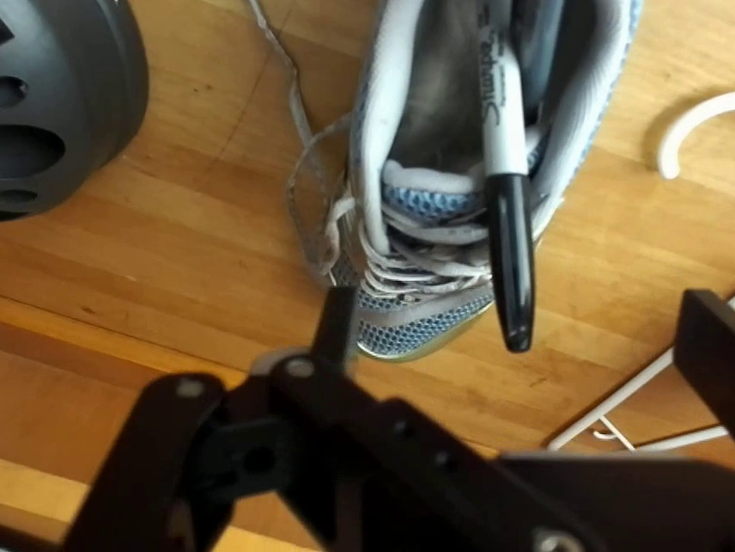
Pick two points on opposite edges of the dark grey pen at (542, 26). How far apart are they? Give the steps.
Physical size ≈ 1.1 cm
Edges: (514, 23), (559, 29)
Size in the image = √((559 − 514)² + (29 − 23)²) = 45 px
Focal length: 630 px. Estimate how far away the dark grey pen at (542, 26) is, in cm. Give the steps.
Distance = focal length × physical size / size in the image = 630 × 1.1 / 45 = 15.4 cm
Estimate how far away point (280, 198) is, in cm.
34.8
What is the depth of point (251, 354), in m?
0.450
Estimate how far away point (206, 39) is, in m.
0.290
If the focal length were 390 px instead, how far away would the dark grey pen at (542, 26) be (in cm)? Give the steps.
Distance = focal length × physical size / size in the image = 390 × 1.1 / 45 = 9.5 cm
